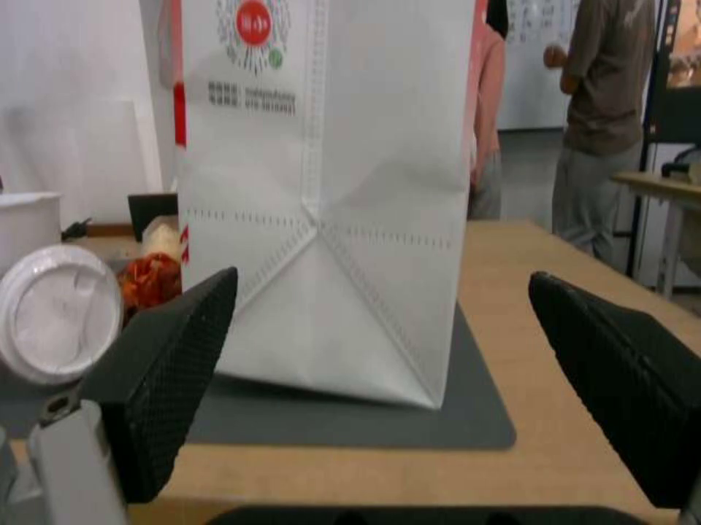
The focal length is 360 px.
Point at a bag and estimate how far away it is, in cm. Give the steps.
Pixel: (328, 219)
Edge pixels: (177, 196), (465, 205)
Size in the image = sqrt((465 - 177)^2 + (205 - 196)^2) = 288 px
True size: about 18.6 cm
Depth = focal length * true size / size in the image = 360 * 18.6 / 288 = 23.3 cm
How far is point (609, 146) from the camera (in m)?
1.548
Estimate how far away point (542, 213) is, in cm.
281.6
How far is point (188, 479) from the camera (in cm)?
19.9
